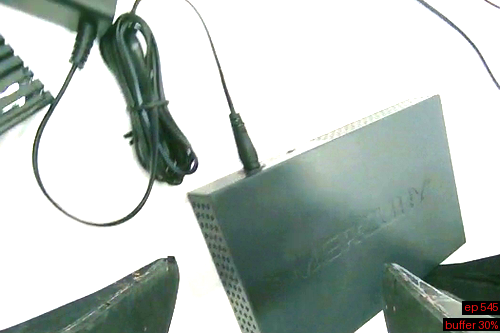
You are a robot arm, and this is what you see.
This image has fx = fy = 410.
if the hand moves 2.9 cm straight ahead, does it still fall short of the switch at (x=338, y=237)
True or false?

true

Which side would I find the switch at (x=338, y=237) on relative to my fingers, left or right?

right

